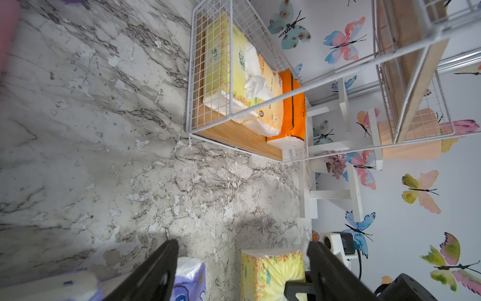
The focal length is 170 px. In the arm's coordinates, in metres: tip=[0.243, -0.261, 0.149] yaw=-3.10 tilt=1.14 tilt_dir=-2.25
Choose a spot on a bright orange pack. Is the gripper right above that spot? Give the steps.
Bright orange pack: pixel (291, 137)
Where the gripper would land: (132, 230)
Gap right in the picture ≈ 0.259 m
Gap up in the picture ≈ 0.154 m
Picture right, in the arm's axes = (cos(yaw), sin(yaw)) = (cos(-3.10), sin(-3.10)) = (-0.999, -0.042)
Picture up, in the arm's axes = (-sin(yaw), cos(yaw)) = (0.042, -0.999)
Move = gap right × picture right + gap up × picture up = 0.259 × (-0.999, -0.042) + 0.154 × (0.042, -0.999) = (-0.252, -0.165) m
New position = tip + move = (0.243, -0.261) + (-0.252, -0.165) = (-0.009, -0.426) m
Length of the move = √((-0.252)² + (-0.165)²) = 0.301 m
Lined up (within 0.02 m)? 0.301 ≥ 0.02, so no
